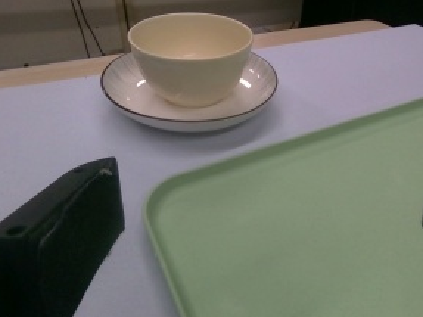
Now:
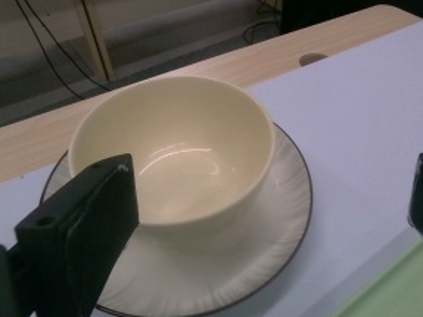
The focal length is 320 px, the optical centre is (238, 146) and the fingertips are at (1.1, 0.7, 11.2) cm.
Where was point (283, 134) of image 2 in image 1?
[264, 59]
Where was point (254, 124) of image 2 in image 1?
[241, 37]
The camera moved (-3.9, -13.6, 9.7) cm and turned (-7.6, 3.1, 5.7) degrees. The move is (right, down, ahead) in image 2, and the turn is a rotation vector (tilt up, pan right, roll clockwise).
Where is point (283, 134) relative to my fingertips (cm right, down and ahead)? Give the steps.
Match in image 1: (264, 59)
Lens distortion: small
Without the rotation = (264, 59) rotated by (7.6, -3.1, -5.7) degrees = (236, 10)
Parallax in y = 10 - 134 = -124 px
Pixels from centre = 10 - 146 = -136 px
Depth = (focal length · move down - pixels from centre · move ahead) / parallax = (320 · (-13.6) - (-136) · 9.7) / (-124) = (-4352 - (-1319.2)) / (-124) = -3032.8 / (-124) = 24.5 cm
Right of the camera = (x - centre x) · depth / focal length = (283 - 238) · 24.5 / 320 = 3.4 cm
Down from the camera = (y - centre y) · depth / focal length = (134 - 146) · 24.5 / 320 = -0.9 cm
From the fingertips = (right, down, depth) - fingertips = (3.4, -0.9, 24.5) - (1.1, 0.7, 11.2) = (2.3, -1.6, 13.3) cm
Is that point where the fingertips would close? no
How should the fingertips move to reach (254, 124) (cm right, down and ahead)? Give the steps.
Match in image 1: (241, 37)
Lens distortion: small
Without the rotation = (241, 37) rotated by (7.6, -3.1, -5.7) degrees = (210, -12)
Parallax in y = -12 - 124 = -136 px
Pixels from centre = -12 - 146 = -158 px
Depth = (focal length · move down - pixels from centre · move ahead) / parallax = (320 · (-13.6) - (-158) · 9.7) / (-136) = (-4352 - (-1532.6)) / (-136) = -2819.4 / (-136) = 20.7 cm
Right of the camera = (x - centre x) · depth / focal length = (254 - 238) · 20.7 / 320 = 1.0 cm
Down from the camera = (y - centre y) · depth / focal length = (124 - 146) · 20.7 / 320 = -1.4 cm
From the fingertips = (right, down, depth) - fingertips = (1.0, -1.4, 20.7) - (1.1, 0.7, 11.2) = (-0.1, -2.1, 9.5) cm
Is that point where the fingertips would close? no
